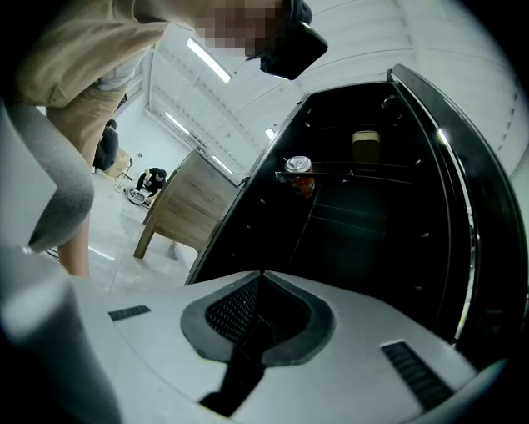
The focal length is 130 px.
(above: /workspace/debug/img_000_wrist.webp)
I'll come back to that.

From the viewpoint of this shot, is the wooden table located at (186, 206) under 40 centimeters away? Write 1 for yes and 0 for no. 0
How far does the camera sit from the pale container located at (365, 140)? Around 34.7 centimeters
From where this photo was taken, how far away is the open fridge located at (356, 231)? Around 37.8 centimeters
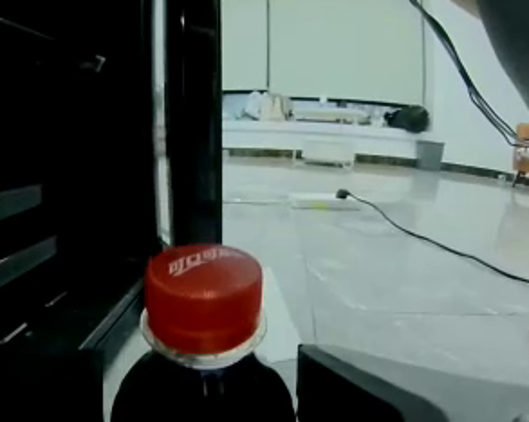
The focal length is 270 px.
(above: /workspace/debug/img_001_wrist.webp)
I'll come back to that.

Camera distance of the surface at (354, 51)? Around 280.0 centimeters
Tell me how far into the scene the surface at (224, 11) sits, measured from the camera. Around 272.8 centimeters
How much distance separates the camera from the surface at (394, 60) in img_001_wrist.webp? Around 279.4 centimeters
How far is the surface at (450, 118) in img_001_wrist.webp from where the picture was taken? Around 278.5 centimeters
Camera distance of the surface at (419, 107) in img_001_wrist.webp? Around 266.8 centimeters
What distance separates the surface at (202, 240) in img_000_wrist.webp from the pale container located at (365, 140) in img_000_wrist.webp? Around 114.7 centimeters
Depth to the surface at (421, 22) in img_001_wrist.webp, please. Around 267.9 centimeters
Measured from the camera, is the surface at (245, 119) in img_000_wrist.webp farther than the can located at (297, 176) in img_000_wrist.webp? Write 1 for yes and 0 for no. 1
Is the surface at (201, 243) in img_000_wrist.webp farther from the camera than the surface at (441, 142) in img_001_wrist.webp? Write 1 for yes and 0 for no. 0
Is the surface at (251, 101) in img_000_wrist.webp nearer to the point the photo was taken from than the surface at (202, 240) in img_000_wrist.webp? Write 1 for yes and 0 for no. 0
